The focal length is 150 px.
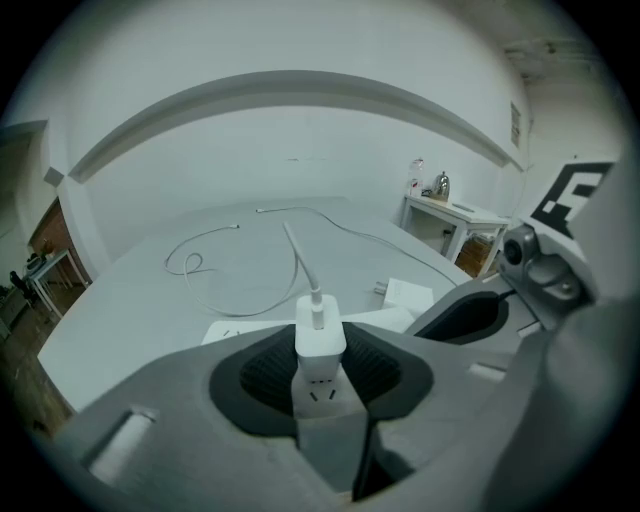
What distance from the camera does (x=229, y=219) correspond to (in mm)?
549

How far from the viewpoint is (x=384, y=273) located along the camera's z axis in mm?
258

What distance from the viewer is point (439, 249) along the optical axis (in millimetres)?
1341

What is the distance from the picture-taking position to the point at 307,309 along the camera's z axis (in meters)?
0.101

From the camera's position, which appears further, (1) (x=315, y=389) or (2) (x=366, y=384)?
(1) (x=315, y=389)

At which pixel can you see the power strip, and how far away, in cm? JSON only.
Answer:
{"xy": [231, 330], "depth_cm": 13.8}

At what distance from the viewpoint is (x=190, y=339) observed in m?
0.137

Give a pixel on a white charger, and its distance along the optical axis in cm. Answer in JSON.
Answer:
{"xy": [321, 340], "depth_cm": 8.5}

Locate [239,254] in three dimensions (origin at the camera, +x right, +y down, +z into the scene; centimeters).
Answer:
(-18.0, 0.2, 31.5)

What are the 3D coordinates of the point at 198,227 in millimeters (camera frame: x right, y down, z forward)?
(-471, -101, 490)

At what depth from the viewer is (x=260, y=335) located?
0.236 ft

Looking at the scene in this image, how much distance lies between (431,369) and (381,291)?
0.181 meters

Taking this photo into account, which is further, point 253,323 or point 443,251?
point 443,251

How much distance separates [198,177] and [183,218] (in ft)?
1.215

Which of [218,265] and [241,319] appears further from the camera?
[218,265]

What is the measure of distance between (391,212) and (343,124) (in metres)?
0.728

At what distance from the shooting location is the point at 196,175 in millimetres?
779

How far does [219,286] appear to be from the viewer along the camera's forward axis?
0.735 ft

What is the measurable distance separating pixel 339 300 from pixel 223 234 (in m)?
0.410
